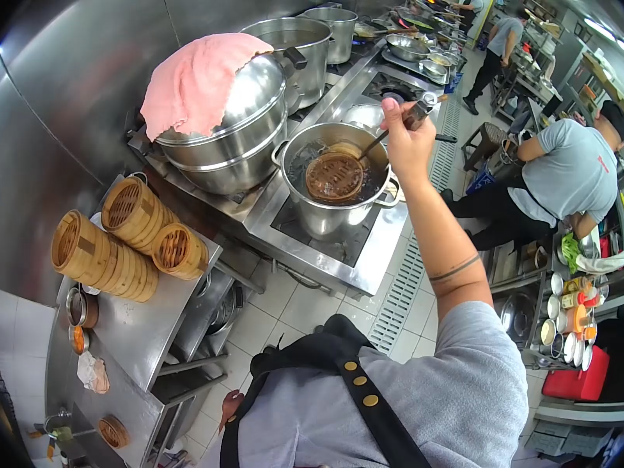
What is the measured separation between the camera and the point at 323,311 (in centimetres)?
147.0

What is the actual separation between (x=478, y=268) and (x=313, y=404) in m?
0.325

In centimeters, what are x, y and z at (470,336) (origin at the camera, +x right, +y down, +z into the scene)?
(18.8, 12.3, 22.2)

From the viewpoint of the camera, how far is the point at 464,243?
1.113 feet

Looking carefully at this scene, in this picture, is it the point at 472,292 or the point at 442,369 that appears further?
the point at 472,292

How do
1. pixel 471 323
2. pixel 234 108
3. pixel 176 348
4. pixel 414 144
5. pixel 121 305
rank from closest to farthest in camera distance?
1. pixel 471 323
2. pixel 414 144
3. pixel 234 108
4. pixel 121 305
5. pixel 176 348

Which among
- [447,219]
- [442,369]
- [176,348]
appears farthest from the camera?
[176,348]

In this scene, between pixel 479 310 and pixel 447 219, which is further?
pixel 447 219

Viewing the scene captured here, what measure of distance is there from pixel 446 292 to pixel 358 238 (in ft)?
1.417

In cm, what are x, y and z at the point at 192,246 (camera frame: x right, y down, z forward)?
(-32.8, 3.5, 60.3)

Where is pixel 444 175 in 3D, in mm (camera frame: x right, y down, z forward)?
(1170, -521, 1857)

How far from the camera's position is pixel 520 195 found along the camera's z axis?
80.7 cm

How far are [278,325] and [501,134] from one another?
240.4cm

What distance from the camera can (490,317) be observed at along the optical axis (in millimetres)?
243

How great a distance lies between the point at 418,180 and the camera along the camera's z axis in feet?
1.101

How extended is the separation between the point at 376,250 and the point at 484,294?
0.470m

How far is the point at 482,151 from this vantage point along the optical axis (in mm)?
1652

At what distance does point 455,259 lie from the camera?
1.120 ft

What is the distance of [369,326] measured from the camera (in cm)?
146.4

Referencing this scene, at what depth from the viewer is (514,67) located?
1.594 m

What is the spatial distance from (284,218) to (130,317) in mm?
676

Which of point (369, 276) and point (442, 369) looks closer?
point (442, 369)

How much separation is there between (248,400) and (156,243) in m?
0.546
